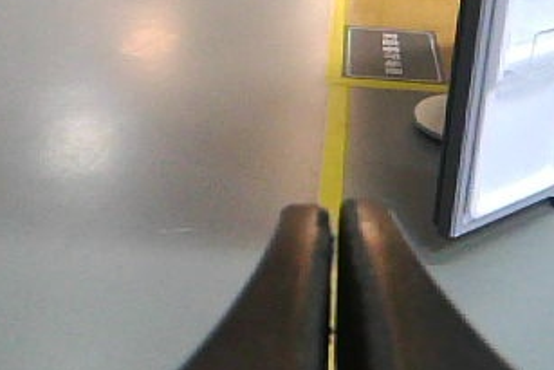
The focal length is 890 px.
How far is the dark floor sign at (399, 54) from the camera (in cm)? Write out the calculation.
Actual size ≈ 28.4 cm
Edge pixels: (344, 50), (438, 58)
Size in pixels = √((438 - 344)² + (58 - 50)²) = 94 px
Distance = focal length × actual size / size in pixels = 890 × 28.4 / 94 = 268.9 cm
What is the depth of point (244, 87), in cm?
241.2
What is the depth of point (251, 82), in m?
2.455
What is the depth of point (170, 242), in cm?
171.7
